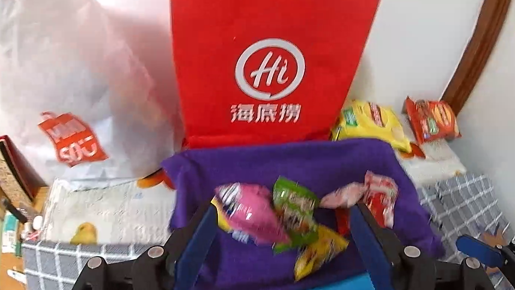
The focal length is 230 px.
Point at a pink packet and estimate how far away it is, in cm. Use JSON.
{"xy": [250, 216], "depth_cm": 22.8}
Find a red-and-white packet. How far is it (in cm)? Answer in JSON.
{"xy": [380, 197], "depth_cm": 31.2}
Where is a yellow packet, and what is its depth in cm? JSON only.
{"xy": [317, 255], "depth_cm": 22.2}
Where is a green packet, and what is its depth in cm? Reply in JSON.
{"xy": [297, 208], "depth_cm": 24.9}
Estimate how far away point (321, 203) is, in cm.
31.0
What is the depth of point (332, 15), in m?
0.22
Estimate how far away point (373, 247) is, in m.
0.08
